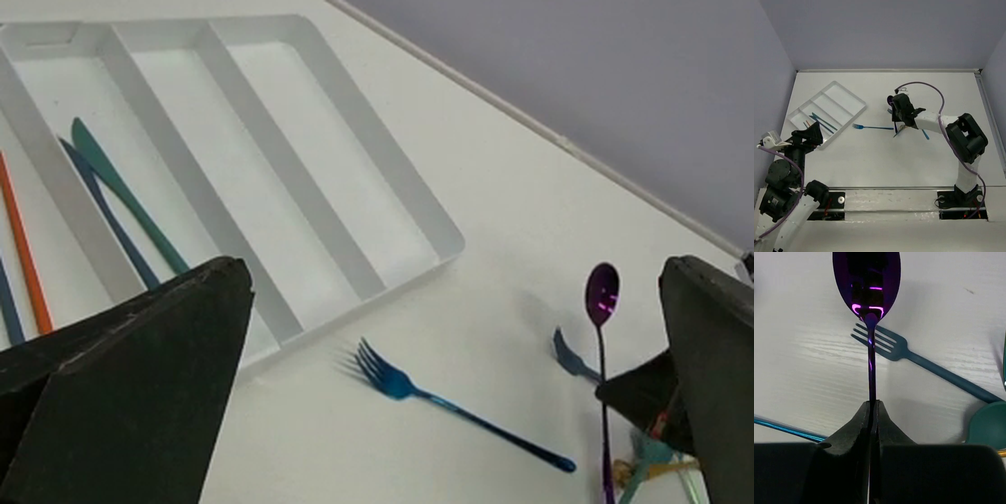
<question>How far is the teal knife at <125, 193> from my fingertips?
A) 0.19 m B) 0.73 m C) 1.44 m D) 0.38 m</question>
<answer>D</answer>
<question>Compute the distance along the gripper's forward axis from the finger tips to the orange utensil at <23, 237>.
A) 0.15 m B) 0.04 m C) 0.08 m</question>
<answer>A</answer>
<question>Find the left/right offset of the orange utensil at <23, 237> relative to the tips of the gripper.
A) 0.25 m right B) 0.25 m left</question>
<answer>B</answer>
